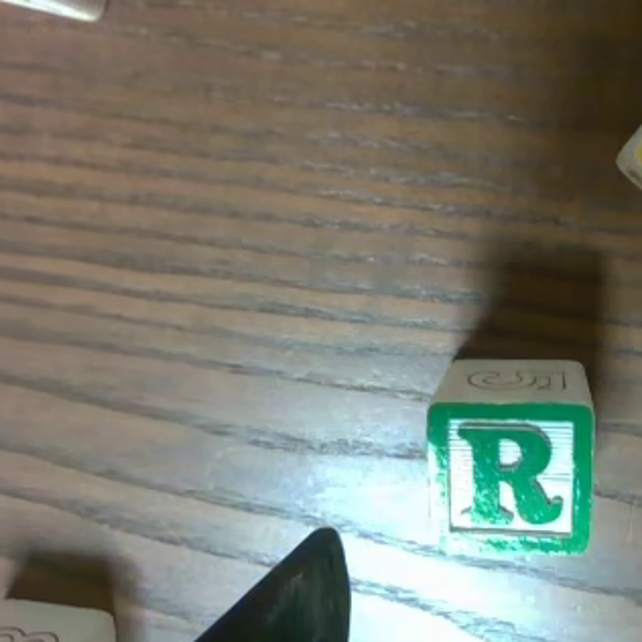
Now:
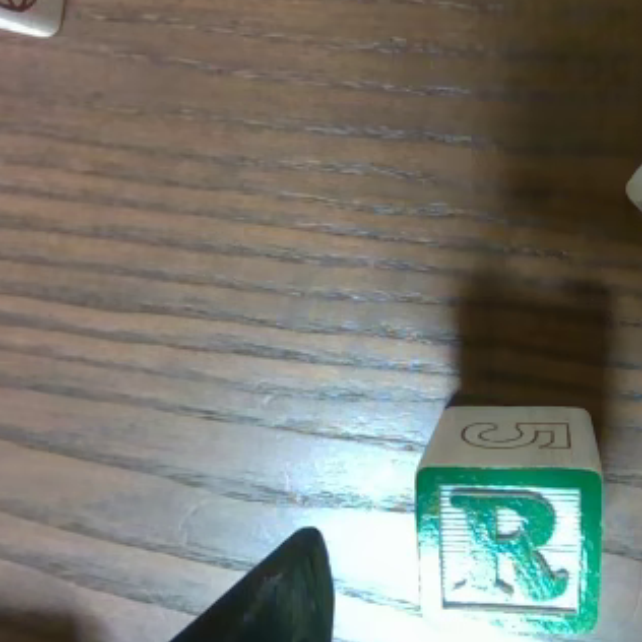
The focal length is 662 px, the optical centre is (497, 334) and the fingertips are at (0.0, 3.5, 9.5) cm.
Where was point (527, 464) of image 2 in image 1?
[526, 400]
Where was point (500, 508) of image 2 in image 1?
[502, 440]
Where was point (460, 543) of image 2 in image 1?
[465, 472]
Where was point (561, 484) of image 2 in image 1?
[557, 418]
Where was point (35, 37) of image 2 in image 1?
[82, 20]
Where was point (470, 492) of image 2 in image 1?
[475, 426]
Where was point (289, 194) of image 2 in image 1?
[311, 164]
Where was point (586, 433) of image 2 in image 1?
[579, 380]
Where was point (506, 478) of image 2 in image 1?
[508, 412]
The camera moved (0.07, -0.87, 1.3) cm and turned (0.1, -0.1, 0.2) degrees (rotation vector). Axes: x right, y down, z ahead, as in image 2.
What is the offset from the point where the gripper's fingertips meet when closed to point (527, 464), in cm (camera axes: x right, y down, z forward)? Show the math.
Same point in image 1: (526, 400)
Lens distortion: small
With the camera's turn undone = (526, 400) rotated by (-0.1, 0.1, -0.2) degrees = (527, 401)
Disparity in y = 401 − 464 = -63 px
Pixels from centre = 401 − 334 = 67 px
Depth = (focal length × move down − pixels from centre × move ahead) ÷ disparity = (662 × (-0.87) − 67 × 1.3) ÷ (-63) = (-575.94 − 87.1) ÷ (-63) = -663.04 ÷ (-63) = 10.5 cm
Right of the camera = (x − centre x) × depth ÷ focal length = (527 − 497) × 10.5 ÷ 662 = 0.5 cm
Down from the camera = (y − centre y) × depth ÷ focal length = (464 − 334) × 10.5 ÷ 662 = 2.1 cm
Offset = (right, down, depth) − fingertips = (0.5, 2.1, 10.5) − (0.0, 3.5, 9.5) = (0.5, -1.4, 1.0) cm
Is that point where the fingertips would close? no
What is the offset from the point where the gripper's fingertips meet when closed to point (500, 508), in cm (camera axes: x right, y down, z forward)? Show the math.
Same point in image 1: (502, 440)
Lens distortion: small
With the camera's turn undone = (502, 440) rotated by (-0.1, 0.1, -0.2) degrees = (504, 441)
Disparity in y = 441 − 508 = -67 px
Pixels from centre = 441 − 334 = 107 px
Depth = (focal length × move down − pixels from centre × move ahead) ÷ disparity = (662 × (-0.87) − 107 × 1.3) ÷ (-67) = (-575.94 − 139.1) ÷ (-67) = -715.04 ÷ (-67) = 10.7 cm
Right of the camera = (x − centre x) × depth ÷ focal length = (500 − 497) × 10.7 ÷ 662 = 0.0 cm
Down from the camera = (y − centre y) × depth ÷ focal length = (508 − 334) × 10.7 ÷ 662 = 2.8 cm
Offset = (right, down, depth) − fingertips = (0.0, 2.8, 10.7) − (0.0, 3.5, 9.5) = (0.0, -0.7, 1.2) cm
Is that point where the fingertips would close? maybe
